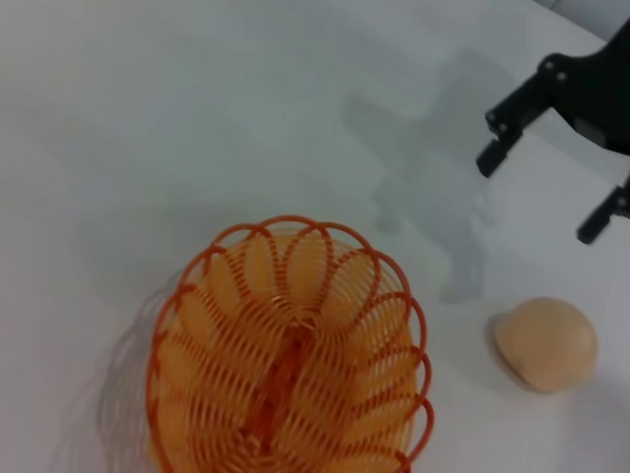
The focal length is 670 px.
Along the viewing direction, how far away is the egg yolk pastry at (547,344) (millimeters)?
approximately 393mm

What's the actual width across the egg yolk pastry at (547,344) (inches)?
approximately 2.3in

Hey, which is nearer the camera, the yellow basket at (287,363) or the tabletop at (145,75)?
the yellow basket

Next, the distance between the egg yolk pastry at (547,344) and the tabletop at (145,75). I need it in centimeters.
approximately 31.9cm

